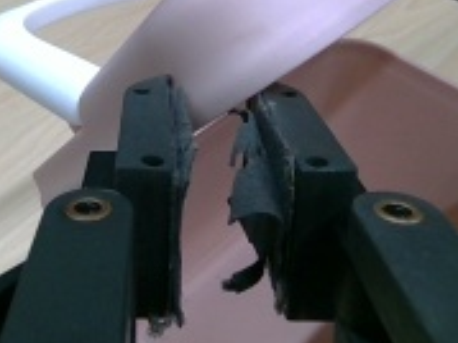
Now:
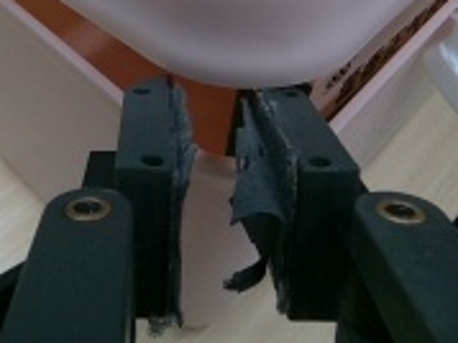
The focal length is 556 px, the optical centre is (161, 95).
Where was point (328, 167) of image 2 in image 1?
on the gripper
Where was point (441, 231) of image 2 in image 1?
on the gripper
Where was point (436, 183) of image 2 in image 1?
out of view
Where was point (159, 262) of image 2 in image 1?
on the gripper
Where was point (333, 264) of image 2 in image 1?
on the gripper
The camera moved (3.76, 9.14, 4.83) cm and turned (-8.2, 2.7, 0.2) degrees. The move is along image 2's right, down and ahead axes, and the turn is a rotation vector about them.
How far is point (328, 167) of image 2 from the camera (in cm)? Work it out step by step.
Match in image 1: it moves with the camera, so can't triangulate
Depth ≈ 7.6 cm
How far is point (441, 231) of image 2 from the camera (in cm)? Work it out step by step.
Match in image 1: it moves with the camera, so can't triangulate
Depth ≈ 6.8 cm
